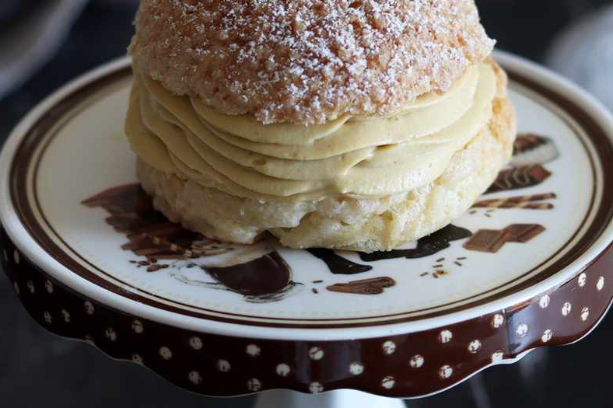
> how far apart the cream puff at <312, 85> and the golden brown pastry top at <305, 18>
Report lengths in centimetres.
1.5
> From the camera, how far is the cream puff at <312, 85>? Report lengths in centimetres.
38.3
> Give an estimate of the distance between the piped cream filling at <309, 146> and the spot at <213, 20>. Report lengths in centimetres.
3.4
